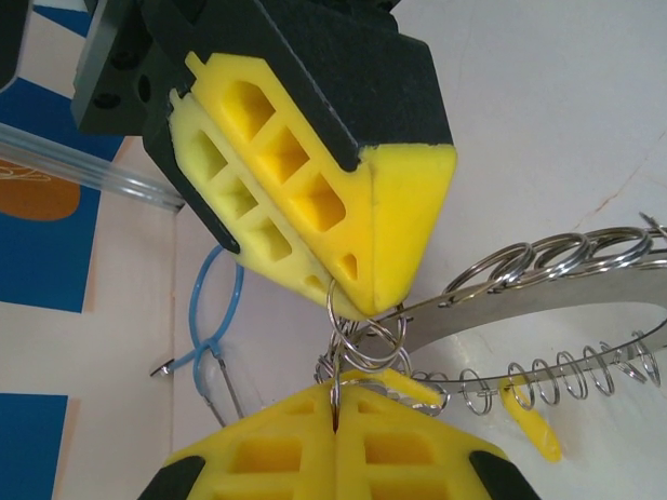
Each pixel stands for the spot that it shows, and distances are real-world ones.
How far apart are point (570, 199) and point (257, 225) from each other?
0.744 ft

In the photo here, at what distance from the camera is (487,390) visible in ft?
0.836

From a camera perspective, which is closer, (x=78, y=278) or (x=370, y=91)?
(x=370, y=91)

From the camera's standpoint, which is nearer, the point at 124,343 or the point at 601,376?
the point at 601,376

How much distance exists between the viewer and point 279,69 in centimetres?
7.4

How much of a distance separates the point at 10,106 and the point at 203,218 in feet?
2.496

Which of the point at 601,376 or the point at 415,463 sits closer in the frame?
the point at 415,463

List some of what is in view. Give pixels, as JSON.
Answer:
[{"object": "keyring", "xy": [508, 270]}]

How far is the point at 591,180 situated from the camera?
250mm

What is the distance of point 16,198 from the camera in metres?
0.667

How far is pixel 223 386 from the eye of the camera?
1.673 ft

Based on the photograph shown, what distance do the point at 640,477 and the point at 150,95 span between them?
256 millimetres

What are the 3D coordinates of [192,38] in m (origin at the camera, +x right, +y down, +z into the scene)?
(-0.027, -0.041, 0.081)

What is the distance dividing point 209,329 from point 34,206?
0.374 m

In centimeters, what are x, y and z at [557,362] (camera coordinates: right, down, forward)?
(12.5, 6.3, 23.5)

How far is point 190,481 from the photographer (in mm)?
60

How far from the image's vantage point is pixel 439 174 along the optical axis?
9.3 centimetres

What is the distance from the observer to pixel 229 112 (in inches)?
3.35
